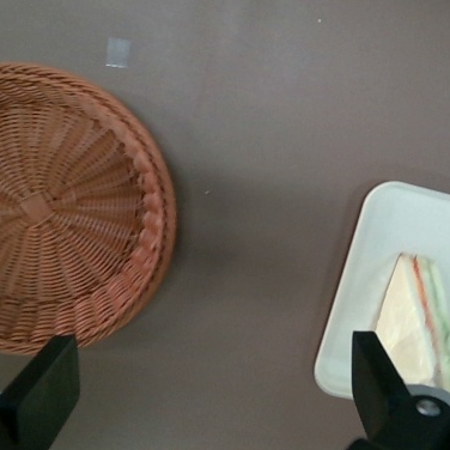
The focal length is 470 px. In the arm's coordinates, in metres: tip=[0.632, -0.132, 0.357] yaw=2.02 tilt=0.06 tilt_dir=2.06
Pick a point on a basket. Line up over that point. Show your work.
Basket: at (22, 206)
Spot straight below the gripper: (214, 165)
Gap right in the picture ≈ -0.206 m
Gap up in the picture ≈ -0.037 m
Picture right, in the arm's axes = (cos(yaw), sin(yaw)) = (cos(2.02), sin(2.02)) = (-0.434, 0.901)
Picture up, in the arm's axes = (-sin(yaw), cos(yaw)) = (-0.901, -0.434)
Move = gap right · picture right + gap up · picture up = -0.206 · (-0.434, 0.901) + (-0.037) · (-0.901, -0.434) = (0.123, -0.170) m
Goal = tip + move = (0.632, -0.132) + (0.123, -0.170) = (0.755, -0.302) m
Length of the move = √(0.123² + (-0.170)²) = 0.210 m
Lined up before moving (within 0.02 m)? 0.210 ≥ 0.02, so no
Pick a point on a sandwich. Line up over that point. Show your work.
Sandwich: at (421, 320)
Spot straight below the gripper: (214, 165)
Gap right in the picture ≈ 0.215 m
Gap up in the picture ≈ -0.160 m
Picture right, in the arm's axes = (cos(yaw), sin(yaw)) = (cos(2.02), sin(2.02)) = (-0.434, 0.901)
Picture up, in the arm's axes = (-sin(yaw), cos(yaw)) = (-0.901, -0.434)
Move = gap right · picture right + gap up · picture up = 0.215 · (-0.434, 0.901) + (-0.160) · (-0.901, -0.434) = (0.051, 0.263) m
Goal = tip + move = (0.632, -0.132) + (0.051, 0.263) = (0.683, 0.131) m
Length of the move = √(0.051² + 0.263²) = 0.268 m
Lined up before moving (within 0.02 m)? 0.268 ≥ 0.02, so no
